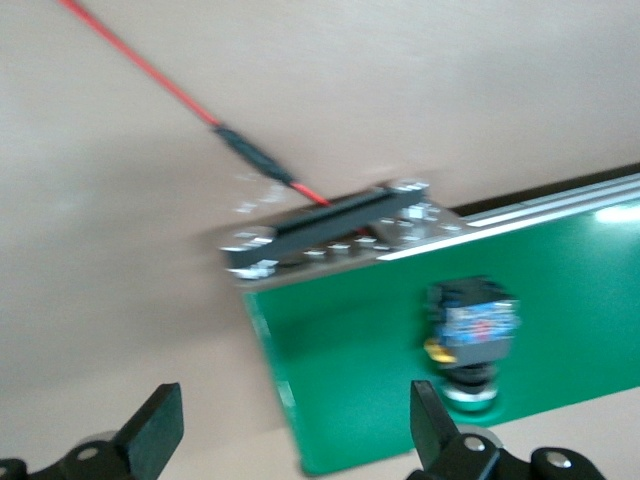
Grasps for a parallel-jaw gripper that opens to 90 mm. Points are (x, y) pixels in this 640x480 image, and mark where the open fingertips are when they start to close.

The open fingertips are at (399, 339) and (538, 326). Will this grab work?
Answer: Yes

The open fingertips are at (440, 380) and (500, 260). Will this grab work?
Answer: No

